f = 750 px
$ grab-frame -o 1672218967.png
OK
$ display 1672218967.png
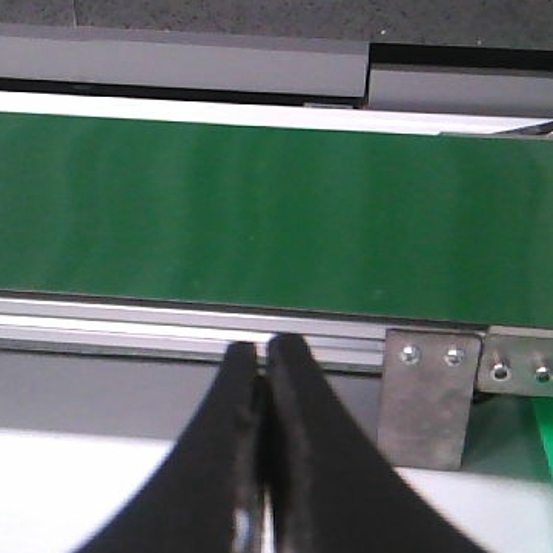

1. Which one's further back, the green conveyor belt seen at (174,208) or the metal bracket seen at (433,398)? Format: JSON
{"estimate": "green conveyor belt"}
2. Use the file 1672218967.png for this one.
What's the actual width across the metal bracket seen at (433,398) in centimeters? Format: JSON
{"estimate_cm": 3.3}
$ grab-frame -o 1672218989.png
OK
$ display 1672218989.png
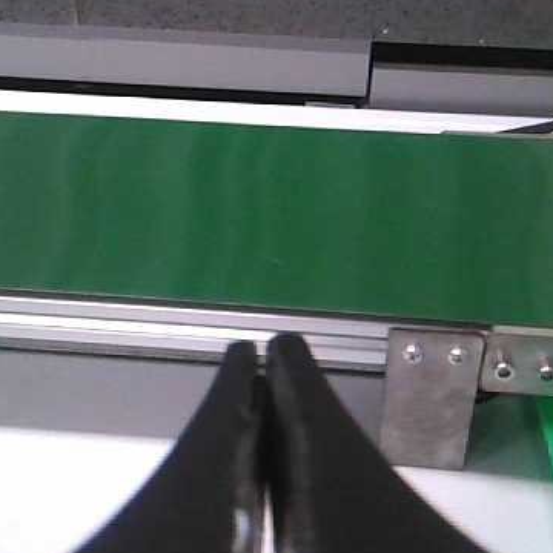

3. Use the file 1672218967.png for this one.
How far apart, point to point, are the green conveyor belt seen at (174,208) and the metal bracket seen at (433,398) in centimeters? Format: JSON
{"estimate_cm": 13.6}
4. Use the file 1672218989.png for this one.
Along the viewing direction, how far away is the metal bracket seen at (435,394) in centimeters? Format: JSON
{"estimate_cm": 28.6}
